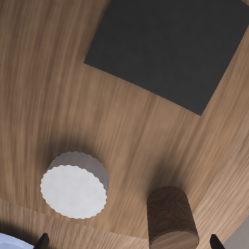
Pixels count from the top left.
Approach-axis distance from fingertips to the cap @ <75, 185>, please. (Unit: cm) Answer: Something like 5.4 centimetres.
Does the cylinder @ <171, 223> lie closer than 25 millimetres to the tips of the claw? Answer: No
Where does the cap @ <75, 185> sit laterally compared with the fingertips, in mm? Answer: From here, 44 millimetres to the left.
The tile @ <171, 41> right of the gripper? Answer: Yes
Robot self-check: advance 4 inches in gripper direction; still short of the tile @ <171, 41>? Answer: No
